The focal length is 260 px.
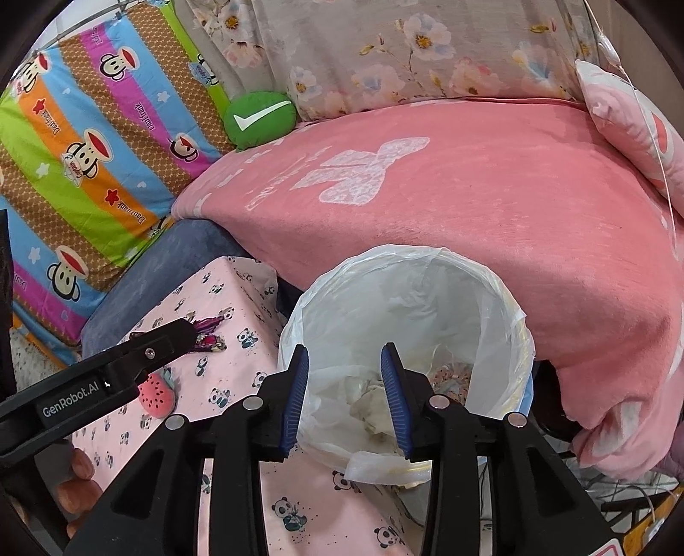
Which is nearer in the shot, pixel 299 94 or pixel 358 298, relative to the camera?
pixel 358 298

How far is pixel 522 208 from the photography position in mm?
265

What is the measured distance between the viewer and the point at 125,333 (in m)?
0.578

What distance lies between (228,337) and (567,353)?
1.555ft

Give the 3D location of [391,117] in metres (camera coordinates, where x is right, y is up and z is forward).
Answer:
(0.142, 0.509, 0.668)

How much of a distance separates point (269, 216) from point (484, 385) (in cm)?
46.2

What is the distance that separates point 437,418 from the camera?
73 millimetres

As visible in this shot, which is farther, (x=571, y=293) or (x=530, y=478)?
(x=571, y=293)

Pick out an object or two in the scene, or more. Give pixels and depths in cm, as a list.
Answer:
- white tick (246, 122): 100.5 cm

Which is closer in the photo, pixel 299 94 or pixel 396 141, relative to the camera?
pixel 396 141

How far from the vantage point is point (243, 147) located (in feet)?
3.581

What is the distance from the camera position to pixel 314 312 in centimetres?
31.1

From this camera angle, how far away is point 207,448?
6.5cm

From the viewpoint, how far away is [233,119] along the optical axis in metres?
0.998

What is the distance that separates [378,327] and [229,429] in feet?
1.111

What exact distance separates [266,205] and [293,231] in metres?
0.103

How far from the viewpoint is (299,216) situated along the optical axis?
0.436 metres

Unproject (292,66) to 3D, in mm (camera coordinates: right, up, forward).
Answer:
(-215, 922, 804)
